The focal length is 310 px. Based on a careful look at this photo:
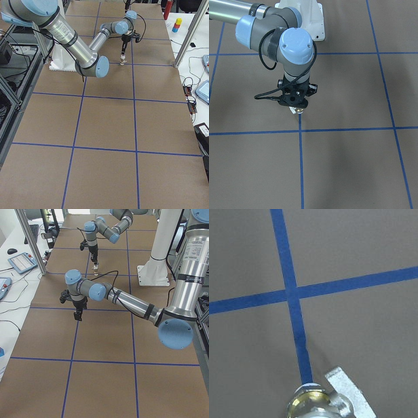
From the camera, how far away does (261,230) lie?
257 millimetres

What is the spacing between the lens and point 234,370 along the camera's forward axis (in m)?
0.26

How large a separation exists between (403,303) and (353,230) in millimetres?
73

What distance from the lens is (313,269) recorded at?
0.26 metres

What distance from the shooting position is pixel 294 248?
0.26 metres

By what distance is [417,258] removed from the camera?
10.41 inches

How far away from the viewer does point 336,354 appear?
0.874 feet

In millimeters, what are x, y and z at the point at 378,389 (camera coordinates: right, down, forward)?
(56, 66, 270)

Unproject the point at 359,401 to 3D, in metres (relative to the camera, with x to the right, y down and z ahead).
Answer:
(0.033, 0.062, 0.219)

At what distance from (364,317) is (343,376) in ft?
0.22

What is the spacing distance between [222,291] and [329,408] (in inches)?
5.08

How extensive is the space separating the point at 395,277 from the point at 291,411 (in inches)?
5.42

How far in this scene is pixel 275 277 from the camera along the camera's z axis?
0.852ft

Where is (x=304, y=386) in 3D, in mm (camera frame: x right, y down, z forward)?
(-7, 60, 255)

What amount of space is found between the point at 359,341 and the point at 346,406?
70mm

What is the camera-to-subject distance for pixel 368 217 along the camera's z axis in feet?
0.85

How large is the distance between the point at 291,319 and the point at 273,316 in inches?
0.59

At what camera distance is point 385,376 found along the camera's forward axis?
0.27 m
